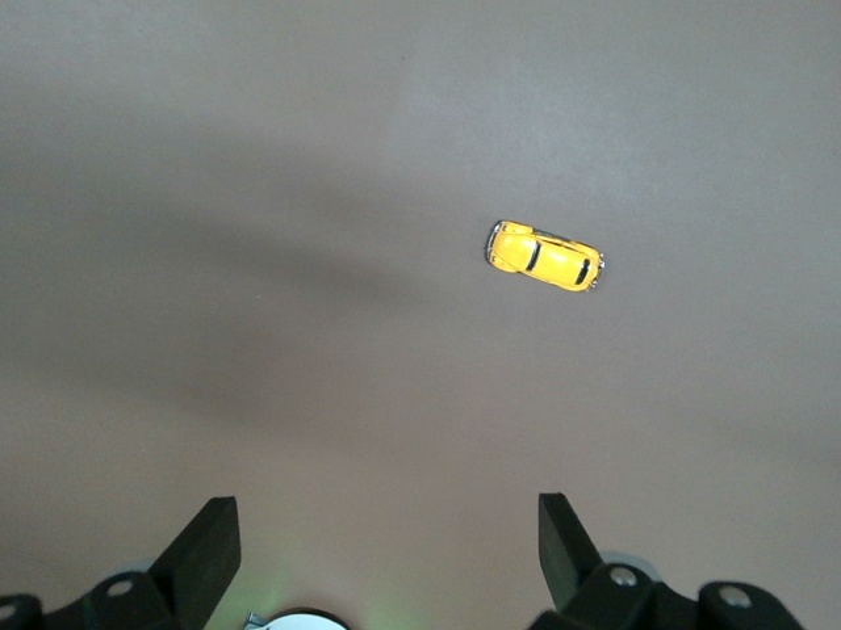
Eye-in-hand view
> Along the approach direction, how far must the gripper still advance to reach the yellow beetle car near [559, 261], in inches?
It's 12.3 inches.
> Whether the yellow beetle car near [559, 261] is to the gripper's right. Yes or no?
yes
